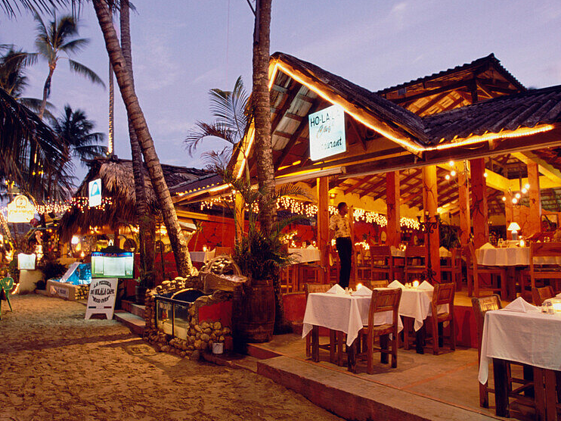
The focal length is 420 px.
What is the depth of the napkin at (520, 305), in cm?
378.3
